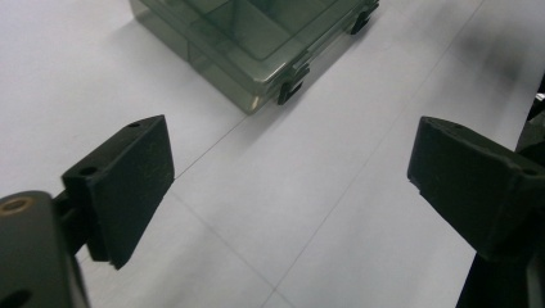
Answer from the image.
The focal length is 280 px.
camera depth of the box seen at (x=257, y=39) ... 182 millimetres
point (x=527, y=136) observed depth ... 296 millimetres
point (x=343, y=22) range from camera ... 235 millimetres
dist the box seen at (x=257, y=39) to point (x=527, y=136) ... 309 millimetres
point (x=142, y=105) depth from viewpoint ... 195 millimetres
